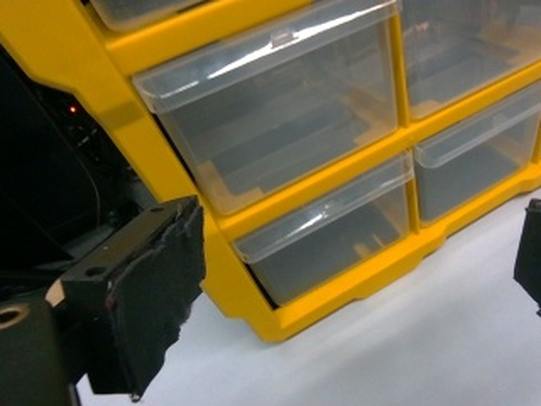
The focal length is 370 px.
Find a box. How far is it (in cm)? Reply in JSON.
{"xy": [273, 102], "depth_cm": 16.8}
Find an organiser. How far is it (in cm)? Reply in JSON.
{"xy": [474, 39], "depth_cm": 20.4}
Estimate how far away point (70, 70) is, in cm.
12.0
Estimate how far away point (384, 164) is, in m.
0.217
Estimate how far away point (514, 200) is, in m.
0.311
